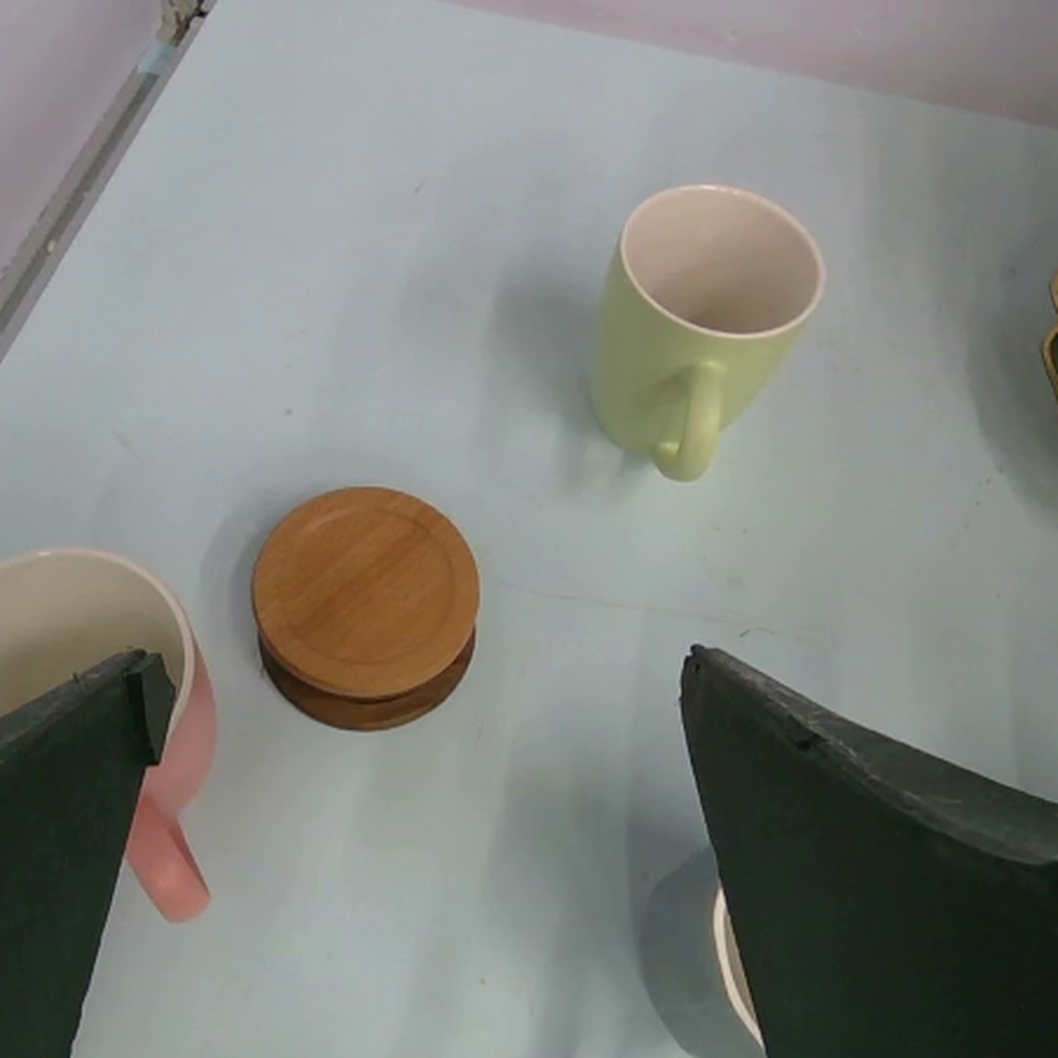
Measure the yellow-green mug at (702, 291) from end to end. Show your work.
True size ~ 11.4 cm
Edges: (609, 432), (764, 200)
Apparent size = sqrt((764 - 609)**2 + (432 - 200)**2) = 279 px
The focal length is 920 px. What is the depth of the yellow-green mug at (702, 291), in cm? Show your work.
Depth = focal length * true size / apparent size = 920 * 11.4 / 279 = 37.6 cm
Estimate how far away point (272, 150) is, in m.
0.514
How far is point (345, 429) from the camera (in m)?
0.431
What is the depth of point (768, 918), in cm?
11.3
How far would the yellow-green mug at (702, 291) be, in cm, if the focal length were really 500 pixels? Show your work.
Depth = focal length * true size / apparent size = 500 * 11.4 / 279 = 20.4 cm
